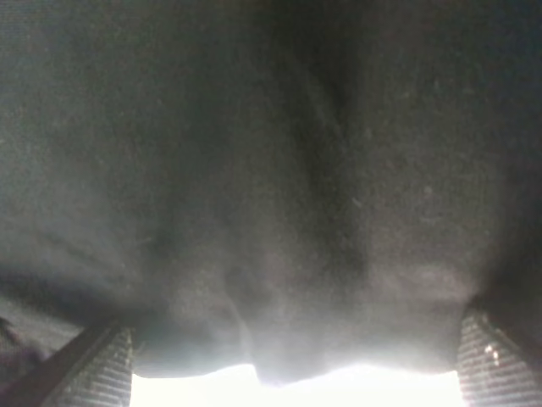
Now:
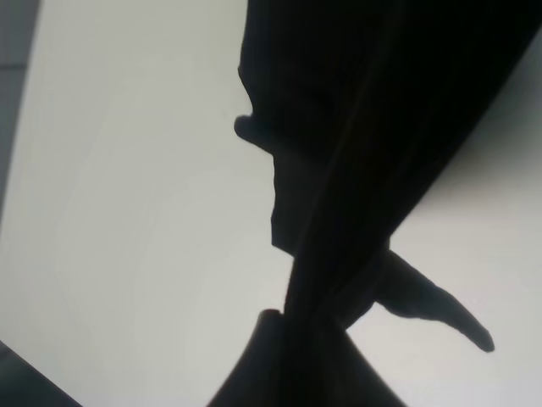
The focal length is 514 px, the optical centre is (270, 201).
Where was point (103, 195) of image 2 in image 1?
out of view
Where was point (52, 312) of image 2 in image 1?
out of view
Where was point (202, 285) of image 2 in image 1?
out of view
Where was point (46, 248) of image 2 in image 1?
out of view
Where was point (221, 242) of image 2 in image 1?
out of view
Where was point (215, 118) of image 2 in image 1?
out of view
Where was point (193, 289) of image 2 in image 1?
out of view
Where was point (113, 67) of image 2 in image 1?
out of view
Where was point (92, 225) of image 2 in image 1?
out of view
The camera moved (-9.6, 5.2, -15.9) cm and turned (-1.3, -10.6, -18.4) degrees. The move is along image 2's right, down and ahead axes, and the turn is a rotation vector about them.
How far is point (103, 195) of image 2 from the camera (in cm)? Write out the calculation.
Same point in image 1: out of view, so can't triangulate
Depth ≈ 44.7 cm
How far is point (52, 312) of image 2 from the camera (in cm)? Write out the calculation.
Same point in image 1: out of view, so can't triangulate
Depth ≈ 52.5 cm
